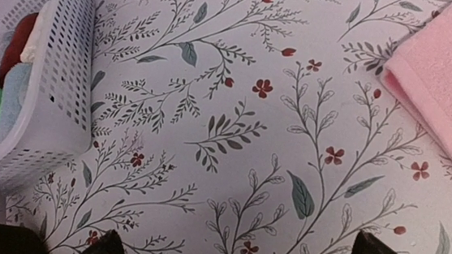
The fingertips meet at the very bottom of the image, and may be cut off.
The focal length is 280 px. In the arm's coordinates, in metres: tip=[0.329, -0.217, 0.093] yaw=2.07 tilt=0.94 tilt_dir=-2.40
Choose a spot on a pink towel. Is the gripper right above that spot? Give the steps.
Pink towel: at (442, 74)
Where the gripper would land: (279, 245)
Offset right in the picture ≈ 0.136 m
Offset up in the picture ≈ 0.105 m
Picture right, in the arm's axes = (cos(yaw), sin(yaw)) = (cos(2.07), sin(2.07)) = (-0.479, 0.878)
Picture up, in the arm's axes = (-sin(yaw), cos(yaw)) = (-0.878, -0.479)
Move = offset right × picture right + offset up × picture up = 0.136 × (-0.479, 0.878) + 0.105 × (-0.878, -0.479) = (-0.157, 0.069) m
New position = tip + move = (0.329, -0.217) + (-0.157, 0.069) = (0.172, -0.148) m
Distance to move = √((-0.157)² + 0.069²) = 0.171 m
Lined up (within 0.02 m)? 0.171 ≥ 0.02, so no
